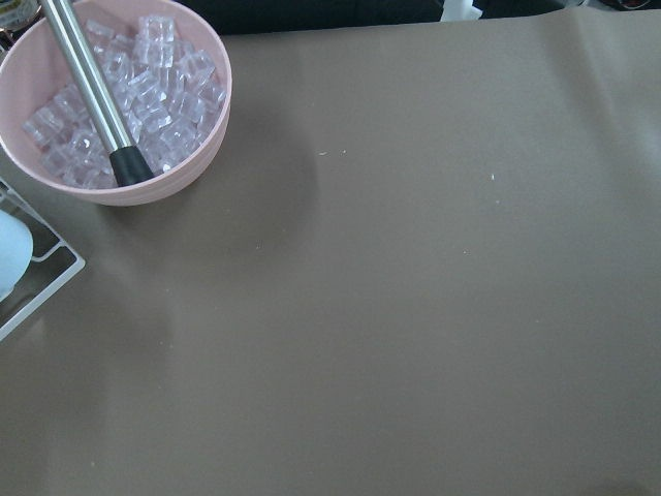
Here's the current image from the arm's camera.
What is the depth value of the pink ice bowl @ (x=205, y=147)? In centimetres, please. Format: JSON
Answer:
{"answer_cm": 39.2}
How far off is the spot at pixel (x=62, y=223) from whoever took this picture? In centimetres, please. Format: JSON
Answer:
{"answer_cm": 46.7}
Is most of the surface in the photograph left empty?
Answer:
Yes, most of it is empty.
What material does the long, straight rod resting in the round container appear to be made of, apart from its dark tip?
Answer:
Silver-coloured metal
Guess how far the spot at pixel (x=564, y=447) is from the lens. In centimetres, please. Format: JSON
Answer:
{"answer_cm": 42.2}
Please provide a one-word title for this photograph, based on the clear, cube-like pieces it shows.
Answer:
Ice
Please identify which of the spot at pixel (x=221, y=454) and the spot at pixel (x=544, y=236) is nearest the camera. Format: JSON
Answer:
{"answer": "spot at pixel (x=221, y=454)"}
